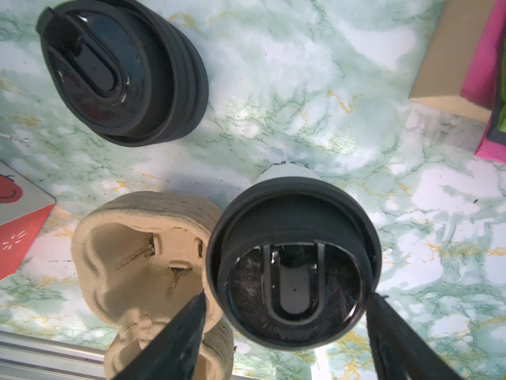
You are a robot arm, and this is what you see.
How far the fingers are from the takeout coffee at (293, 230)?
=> 36 mm
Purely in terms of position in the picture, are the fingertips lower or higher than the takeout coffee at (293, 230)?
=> lower
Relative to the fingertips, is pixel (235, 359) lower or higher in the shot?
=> lower
